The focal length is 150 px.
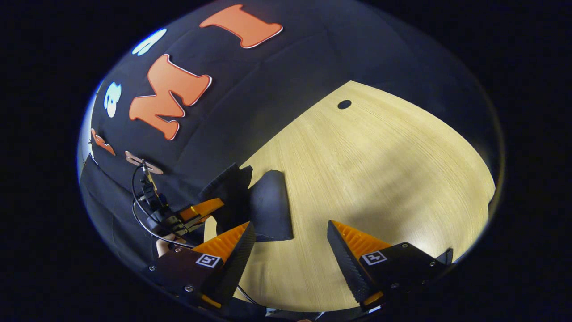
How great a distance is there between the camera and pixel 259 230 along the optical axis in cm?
34.6

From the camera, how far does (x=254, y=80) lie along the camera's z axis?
43.8cm

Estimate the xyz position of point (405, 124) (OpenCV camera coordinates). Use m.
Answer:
(0.283, -0.110, 0.240)

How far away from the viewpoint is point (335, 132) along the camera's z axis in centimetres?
40.1

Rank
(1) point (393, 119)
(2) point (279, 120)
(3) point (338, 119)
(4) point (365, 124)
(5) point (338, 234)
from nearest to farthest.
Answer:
(5) point (338, 234) → (1) point (393, 119) → (4) point (365, 124) → (3) point (338, 119) → (2) point (279, 120)

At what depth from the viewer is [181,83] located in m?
0.336

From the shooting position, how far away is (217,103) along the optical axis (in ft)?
1.525

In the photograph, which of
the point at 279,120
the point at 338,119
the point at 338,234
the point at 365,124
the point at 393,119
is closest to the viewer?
the point at 338,234

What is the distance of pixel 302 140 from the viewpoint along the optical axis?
49.6 cm

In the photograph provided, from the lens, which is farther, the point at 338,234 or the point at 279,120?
the point at 279,120

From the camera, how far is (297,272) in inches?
9.26

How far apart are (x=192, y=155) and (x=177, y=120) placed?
234mm

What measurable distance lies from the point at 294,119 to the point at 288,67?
278 mm

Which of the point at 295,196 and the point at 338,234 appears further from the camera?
the point at 295,196

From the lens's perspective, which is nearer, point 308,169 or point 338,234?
point 338,234

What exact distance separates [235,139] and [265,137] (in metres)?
0.146

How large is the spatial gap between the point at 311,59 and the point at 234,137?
0.517 meters

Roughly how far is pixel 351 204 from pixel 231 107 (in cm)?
55.5

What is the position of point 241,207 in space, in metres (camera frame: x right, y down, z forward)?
(-0.148, 0.161, 0.438)

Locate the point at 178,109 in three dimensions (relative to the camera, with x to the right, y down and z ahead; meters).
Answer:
(-0.440, -0.255, 0.411)

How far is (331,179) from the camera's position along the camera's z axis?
32.7 centimetres

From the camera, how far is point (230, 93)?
452mm

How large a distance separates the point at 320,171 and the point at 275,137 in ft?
1.200
